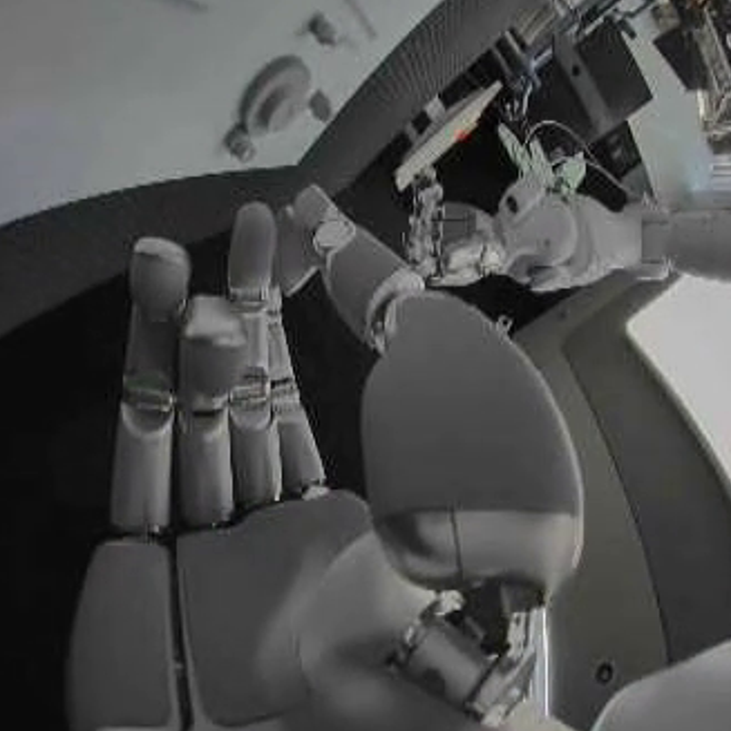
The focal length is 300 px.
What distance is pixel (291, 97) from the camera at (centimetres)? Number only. 17.7
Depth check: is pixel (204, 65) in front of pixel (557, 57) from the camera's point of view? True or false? true
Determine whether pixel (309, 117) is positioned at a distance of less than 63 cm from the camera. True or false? true
